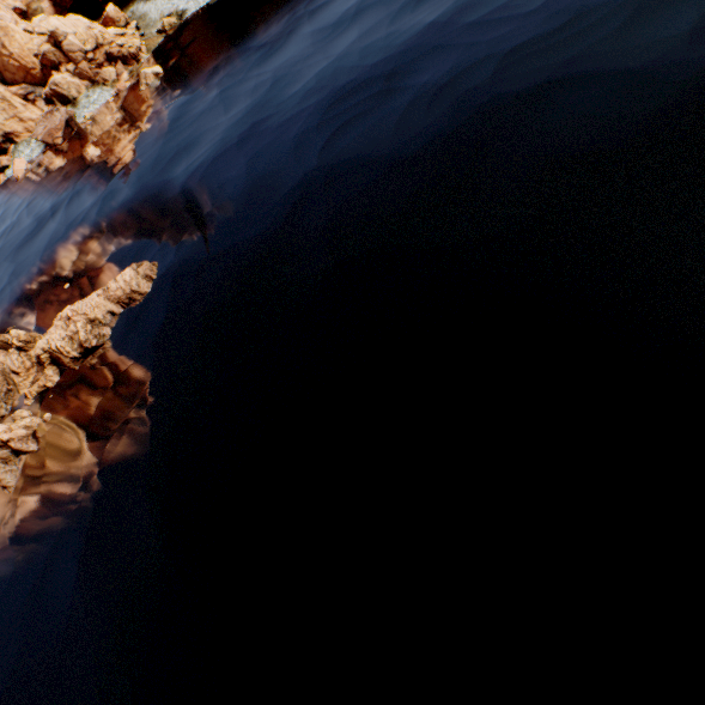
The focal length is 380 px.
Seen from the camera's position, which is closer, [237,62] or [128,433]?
[128,433]

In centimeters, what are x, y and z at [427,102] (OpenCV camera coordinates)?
(275, -923, 1393)

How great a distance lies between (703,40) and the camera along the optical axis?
10.2 m

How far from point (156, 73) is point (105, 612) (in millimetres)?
39562

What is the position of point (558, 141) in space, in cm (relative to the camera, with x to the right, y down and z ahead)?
(566, -583, 1054)

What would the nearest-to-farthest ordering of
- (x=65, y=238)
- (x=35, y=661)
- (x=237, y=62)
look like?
1. (x=35, y=661)
2. (x=65, y=238)
3. (x=237, y=62)

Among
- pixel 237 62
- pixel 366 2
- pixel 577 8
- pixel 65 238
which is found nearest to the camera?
pixel 577 8

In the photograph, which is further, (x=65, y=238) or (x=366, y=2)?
(x=65, y=238)

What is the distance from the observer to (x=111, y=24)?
1656 inches

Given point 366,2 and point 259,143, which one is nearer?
point 259,143

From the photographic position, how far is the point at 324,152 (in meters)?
15.2

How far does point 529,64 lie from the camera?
1262 cm

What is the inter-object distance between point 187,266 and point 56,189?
22.1 meters

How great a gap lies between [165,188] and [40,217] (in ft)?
45.4

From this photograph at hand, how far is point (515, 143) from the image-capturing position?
11184 mm

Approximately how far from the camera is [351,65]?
1796 centimetres

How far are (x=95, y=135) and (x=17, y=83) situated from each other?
15.9 metres

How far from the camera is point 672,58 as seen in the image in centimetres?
1029

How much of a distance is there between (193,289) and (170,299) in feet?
3.58

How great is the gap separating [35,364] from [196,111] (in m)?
18.0

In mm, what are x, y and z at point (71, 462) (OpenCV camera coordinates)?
(-9146, 3552, 12342)

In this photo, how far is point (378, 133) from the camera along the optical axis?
14.3 metres

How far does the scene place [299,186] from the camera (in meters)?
14.7
